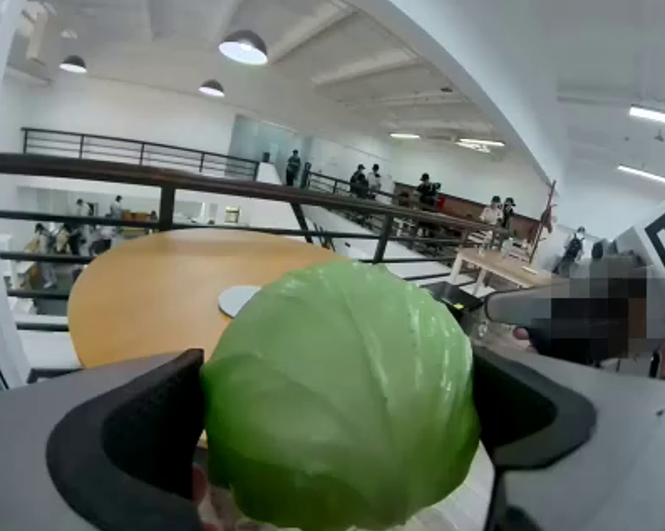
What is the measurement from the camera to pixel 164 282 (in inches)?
25.23

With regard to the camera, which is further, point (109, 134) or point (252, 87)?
point (252, 87)

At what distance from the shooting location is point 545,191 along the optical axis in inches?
175.18

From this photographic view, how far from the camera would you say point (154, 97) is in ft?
11.895

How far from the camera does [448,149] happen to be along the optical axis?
562.6 cm

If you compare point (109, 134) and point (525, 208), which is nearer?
point (109, 134)

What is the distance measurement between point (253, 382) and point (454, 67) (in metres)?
2.192

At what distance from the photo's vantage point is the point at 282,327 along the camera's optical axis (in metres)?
0.085

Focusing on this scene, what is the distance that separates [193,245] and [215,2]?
13.747 ft

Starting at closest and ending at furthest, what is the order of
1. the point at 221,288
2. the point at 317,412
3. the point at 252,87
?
1. the point at 317,412
2. the point at 221,288
3. the point at 252,87

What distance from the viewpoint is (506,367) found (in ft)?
0.259

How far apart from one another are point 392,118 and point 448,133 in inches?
59.50

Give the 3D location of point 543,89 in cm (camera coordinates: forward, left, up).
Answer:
(225.3, -284.7, 224.8)

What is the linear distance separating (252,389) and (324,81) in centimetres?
619.0

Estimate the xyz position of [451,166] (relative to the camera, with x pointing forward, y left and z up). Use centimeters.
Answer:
(562.4, -298.5, 241.2)

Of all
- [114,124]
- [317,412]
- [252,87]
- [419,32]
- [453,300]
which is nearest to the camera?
[317,412]

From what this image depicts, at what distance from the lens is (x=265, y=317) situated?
0.089 m

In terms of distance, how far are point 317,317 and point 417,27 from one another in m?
1.806

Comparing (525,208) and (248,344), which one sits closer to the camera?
(248,344)

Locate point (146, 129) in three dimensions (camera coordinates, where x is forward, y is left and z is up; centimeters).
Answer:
(381.4, 363.5, 248.8)

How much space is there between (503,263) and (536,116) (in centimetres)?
229.1

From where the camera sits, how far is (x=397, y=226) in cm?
478.0

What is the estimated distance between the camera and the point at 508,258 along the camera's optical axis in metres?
2.269
